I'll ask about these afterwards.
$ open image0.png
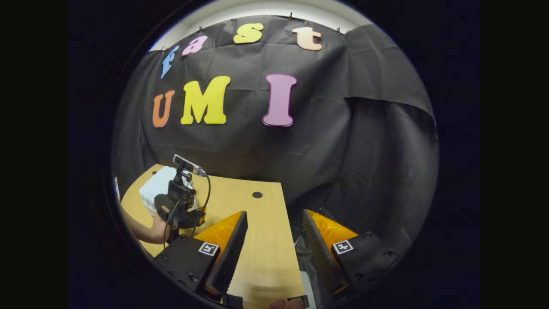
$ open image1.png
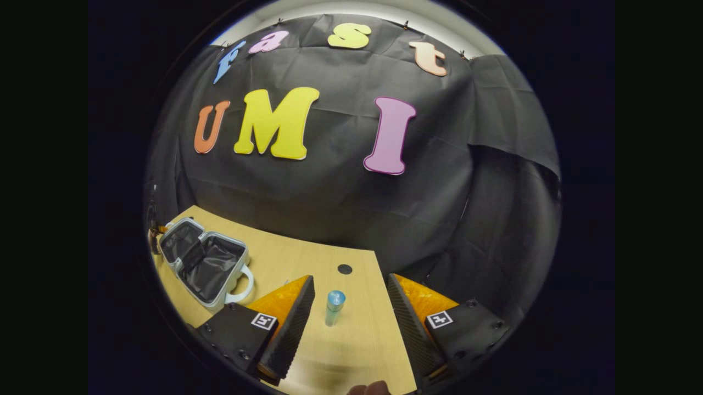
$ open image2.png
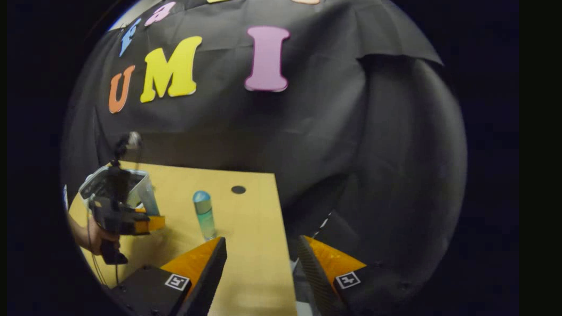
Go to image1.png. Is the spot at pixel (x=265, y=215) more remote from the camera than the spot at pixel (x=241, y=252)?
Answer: Yes
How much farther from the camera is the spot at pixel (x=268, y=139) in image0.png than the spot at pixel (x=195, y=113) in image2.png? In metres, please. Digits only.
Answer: 0.108
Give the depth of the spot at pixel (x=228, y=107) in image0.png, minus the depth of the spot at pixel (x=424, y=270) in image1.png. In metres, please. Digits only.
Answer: -0.216
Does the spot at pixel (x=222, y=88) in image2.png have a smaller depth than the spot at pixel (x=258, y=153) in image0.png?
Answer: Yes
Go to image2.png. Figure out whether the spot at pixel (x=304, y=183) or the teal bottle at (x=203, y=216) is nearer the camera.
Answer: teal bottle at (x=203, y=216)
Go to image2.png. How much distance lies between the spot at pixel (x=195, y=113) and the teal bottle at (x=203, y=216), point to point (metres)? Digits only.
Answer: 0.532
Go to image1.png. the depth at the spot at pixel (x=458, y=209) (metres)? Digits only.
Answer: 0.760
